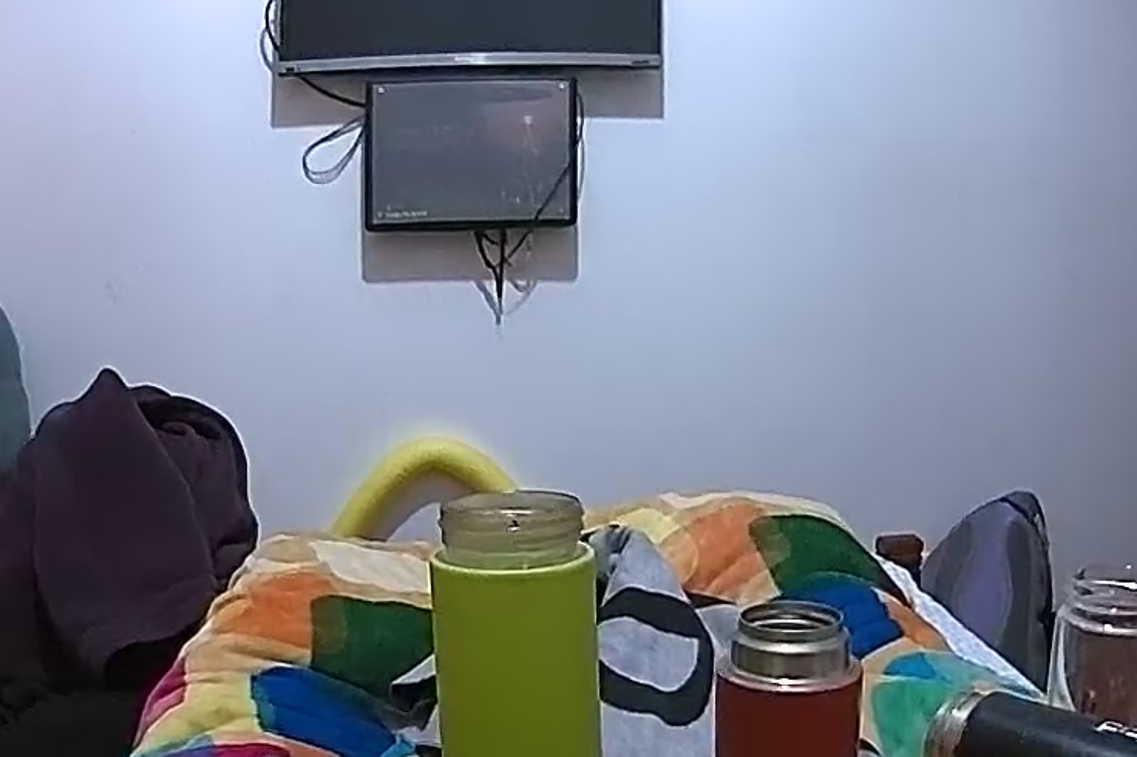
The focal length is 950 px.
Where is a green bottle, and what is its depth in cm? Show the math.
Pixel: (510, 577)
Edge pixels: (441, 725), (599, 719)
Size in the image = sqrt((599 - 441)**2 + (725 - 719)**2) = 158 px
Real size ~ 6.0 cm
Depth = focal length * real size / size in the image = 950 * 6.0 / 158 = 36.1 cm
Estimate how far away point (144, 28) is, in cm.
154.2
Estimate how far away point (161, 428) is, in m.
1.050
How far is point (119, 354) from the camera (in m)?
1.701
